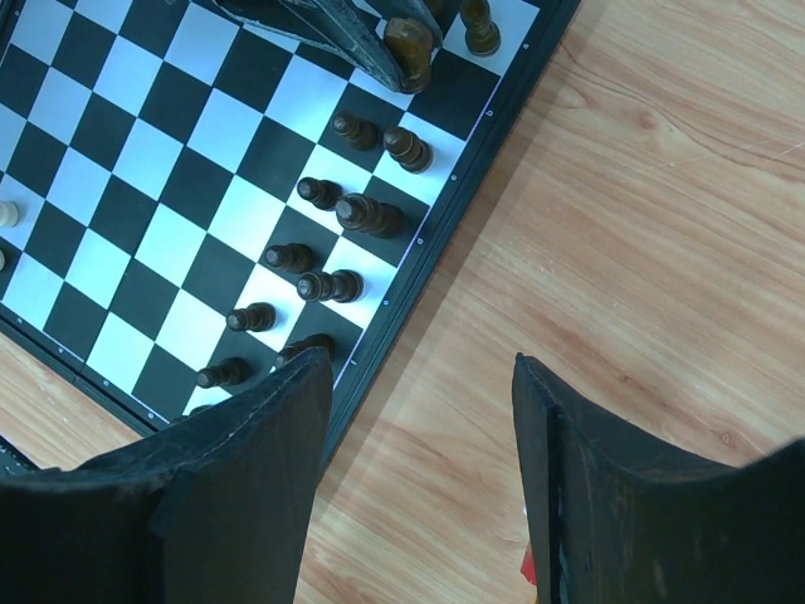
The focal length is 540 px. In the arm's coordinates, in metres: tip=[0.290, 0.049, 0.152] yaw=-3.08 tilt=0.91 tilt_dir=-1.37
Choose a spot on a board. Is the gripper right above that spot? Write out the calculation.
Board: pixel (147, 110)
Going straight down, the gripper lands at: (482, 337)
Offset right in the picture ≈ -0.187 m
Offset up in the picture ≈ 0.130 m
Picture right, in the arm's axes = (cos(yaw), sin(yaw)) = (cos(-3.08), sin(-3.08)) = (-0.998, -0.062)
Picture up, in the arm's axes = (-sin(yaw), cos(yaw)) = (0.062, -0.998)
Move = offset right * picture right + offset up * picture up = -0.187 * (-0.998, -0.062) + 0.130 * (0.062, -0.998) = (0.195, -0.118) m
Target = tip + move = (0.290, 0.049) + (0.195, -0.118) = (0.485, -0.069) m
Length of the move = sqrt(0.195^2 + (-0.118)^2) = 0.228 m
Lined up (within 0.02 m)? 0.228 >= 0.02, so no
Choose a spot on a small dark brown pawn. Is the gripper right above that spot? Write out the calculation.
Small dark brown pawn: pixel (408, 150)
Going straight down, the gripper lands at: (482, 337)
Offset right in the picture ≈ -0.026 m
Offset up in the picture ≈ 0.087 m
Picture right, in the arm's axes = (cos(yaw), sin(yaw)) = (cos(-3.08), sin(-3.08)) = (-0.998, -0.062)
Picture up, in the arm's axes = (-sin(yaw), cos(yaw)) = (0.062, -0.998)
Move = offset right * picture right + offset up * picture up = -0.026 * (-0.998, -0.062) + 0.087 * (0.062, -0.998) = (0.031, -0.085) m
Target = tip + move = (0.290, 0.049) + (0.031, -0.085) = (0.321, -0.036) m
Length of the move = sqrt(0.031^2 + (-0.085)^2) = 0.090 m
Lined up (within 0.02 m)? 0.090 >= 0.02, so no
